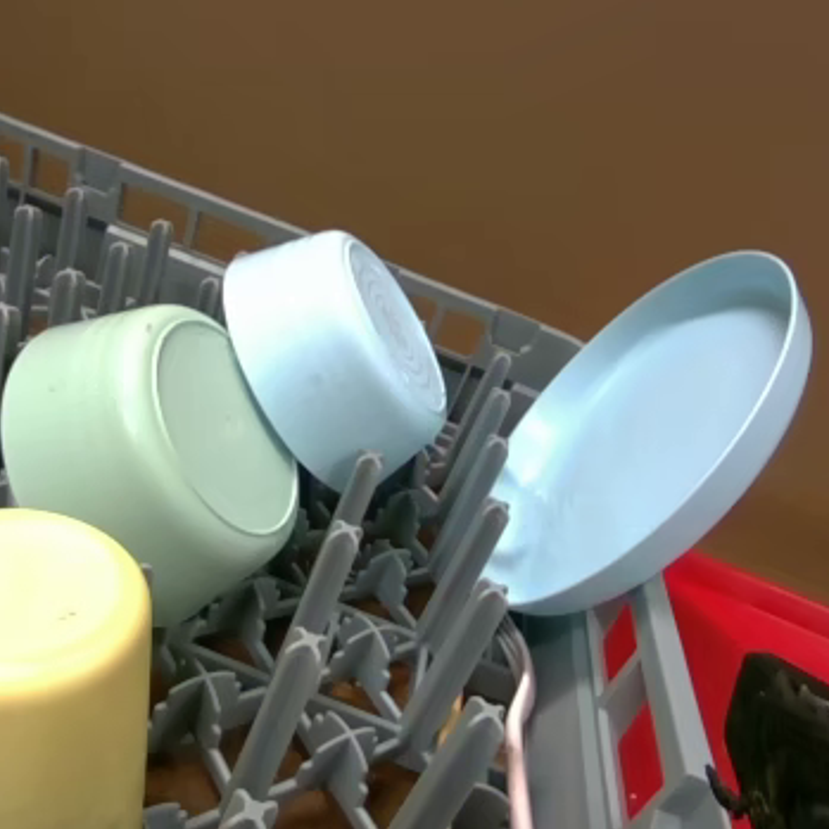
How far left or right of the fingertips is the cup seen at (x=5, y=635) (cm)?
6.6 cm to the left

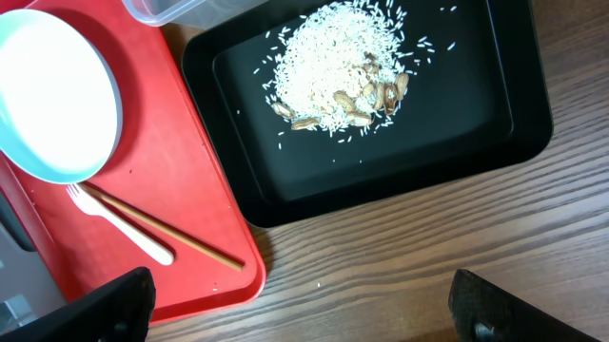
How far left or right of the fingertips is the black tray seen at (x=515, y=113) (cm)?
18.3 cm to the right

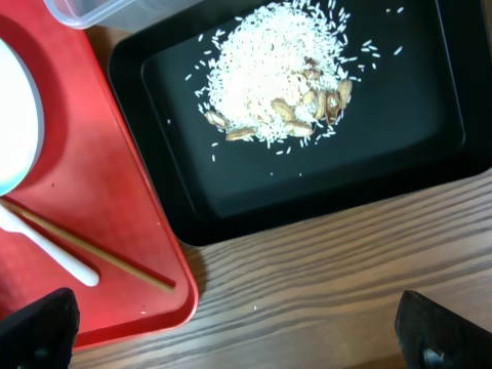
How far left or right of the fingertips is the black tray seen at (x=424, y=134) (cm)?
15.5 cm to the right

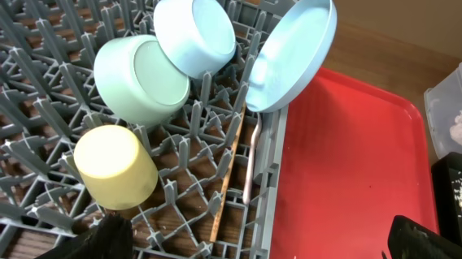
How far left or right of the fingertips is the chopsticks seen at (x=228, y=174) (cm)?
4.4 cm to the left

